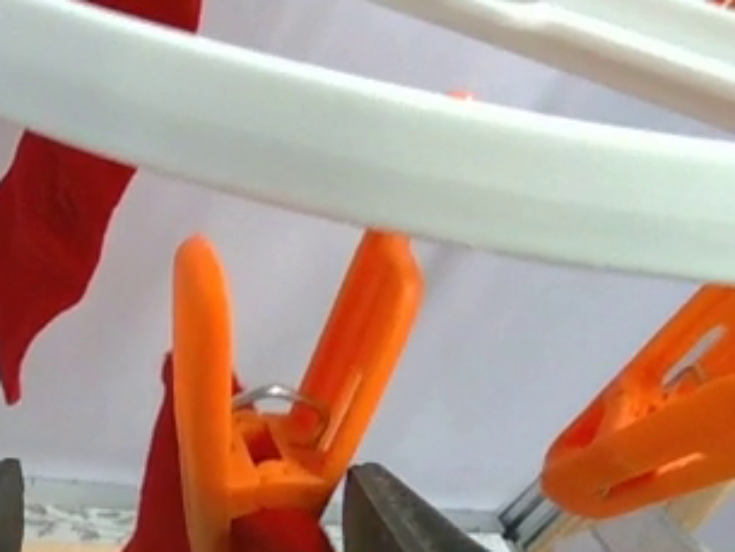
Question: How far into the scene is the point at (418, 526), counting from the camera?
A: 0.31 m
B: 0.12 m
C: 0.19 m
Answer: B: 0.12 m

Question: Give me the range from the camera to the point at (263, 102).
A: 0.12 m
B: 0.20 m
Answer: A: 0.12 m

Question: Of the two, the point at (475, 297) and the point at (104, 300), which one is farther back?
A: the point at (104, 300)
B: the point at (475, 297)
Answer: B: the point at (475, 297)

Question: Given 0.063 m, is the point at (278, 112) nearer the camera than that?
A: No
B: Yes
Answer: A: No

Question: For this image, is the point at (280, 341) less than 1 m away from the camera?
A: Yes
B: No
Answer: A: Yes

